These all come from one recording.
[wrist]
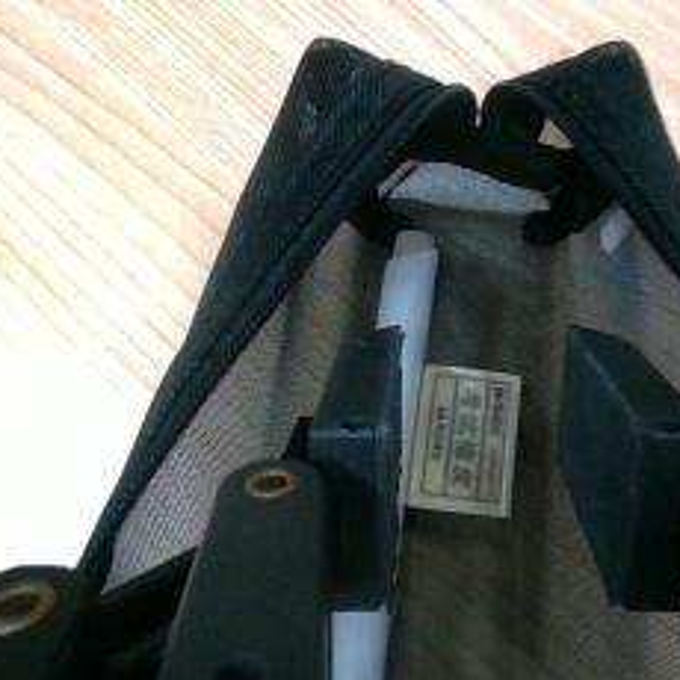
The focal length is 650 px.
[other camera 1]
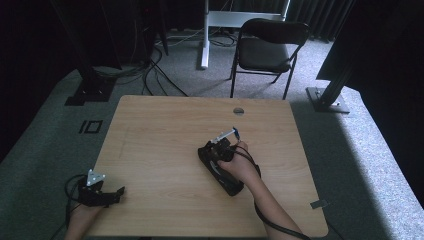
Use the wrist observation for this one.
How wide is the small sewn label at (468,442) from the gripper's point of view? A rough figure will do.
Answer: 0.02 metres
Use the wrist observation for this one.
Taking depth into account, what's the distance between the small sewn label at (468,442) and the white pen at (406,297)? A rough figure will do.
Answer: 0.04 metres
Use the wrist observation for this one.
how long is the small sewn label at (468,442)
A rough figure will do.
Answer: 0.03 metres
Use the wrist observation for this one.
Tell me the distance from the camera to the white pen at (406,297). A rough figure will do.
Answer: 0.15 metres
